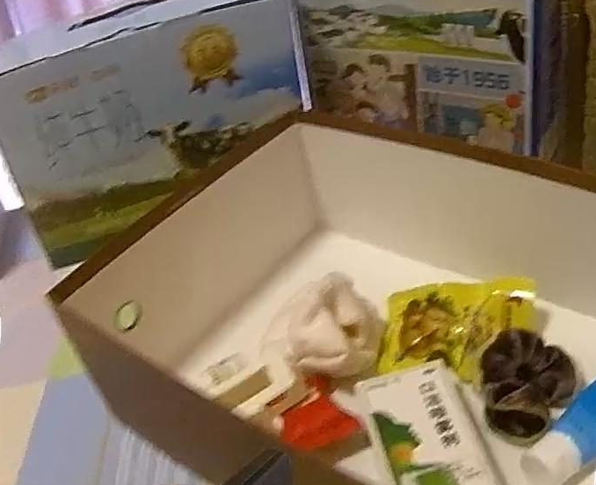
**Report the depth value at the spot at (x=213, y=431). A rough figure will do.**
31 cm, roughly.

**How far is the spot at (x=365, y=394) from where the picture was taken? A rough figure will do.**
I'd say 39 cm.

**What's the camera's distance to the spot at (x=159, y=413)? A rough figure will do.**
That's 36 cm.

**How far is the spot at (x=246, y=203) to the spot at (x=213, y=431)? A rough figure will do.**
roughly 23 cm

